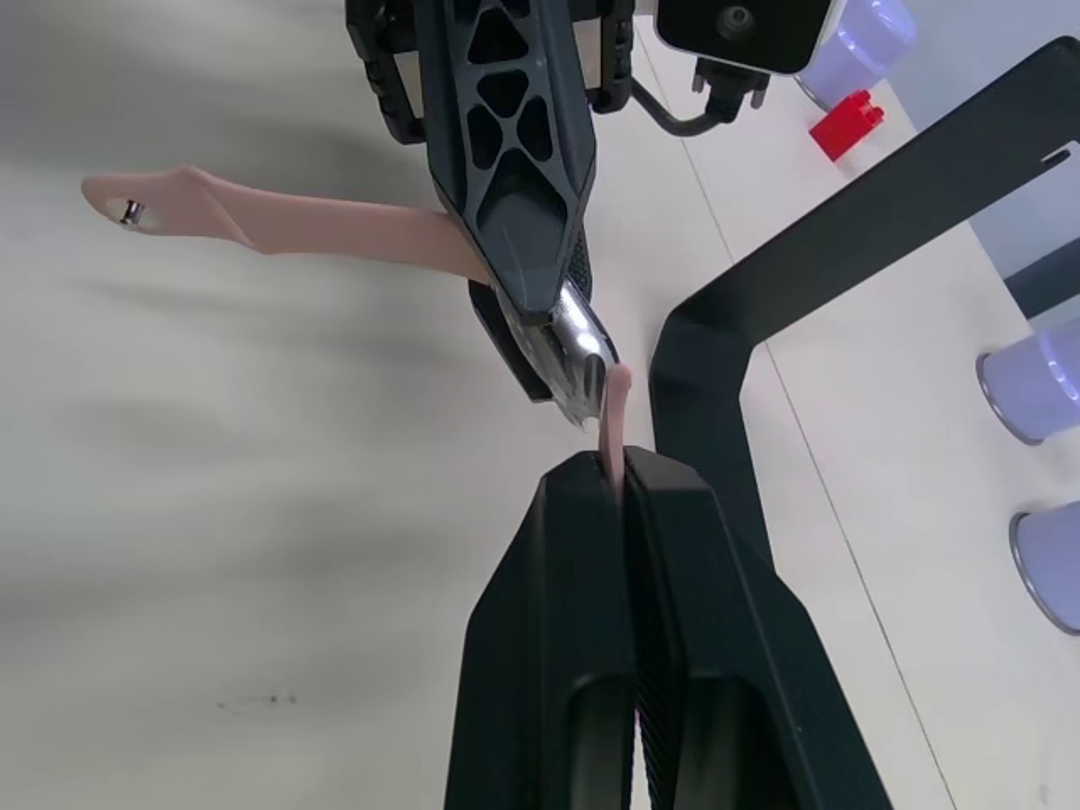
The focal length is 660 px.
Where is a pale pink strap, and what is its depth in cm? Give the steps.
Pixel: (186, 201)
Edges: (282, 252), (291, 195)
Apparent size = sqrt((291 - 282)^2 + (252 - 195)^2) = 58 px
Physical size ≈ 1.1 cm
Depth = focal length * physical size / apparent size = 660 * 1.1 / 58 = 12.5 cm
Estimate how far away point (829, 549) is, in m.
0.293
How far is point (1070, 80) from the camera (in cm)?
17.8
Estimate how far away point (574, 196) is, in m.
0.103
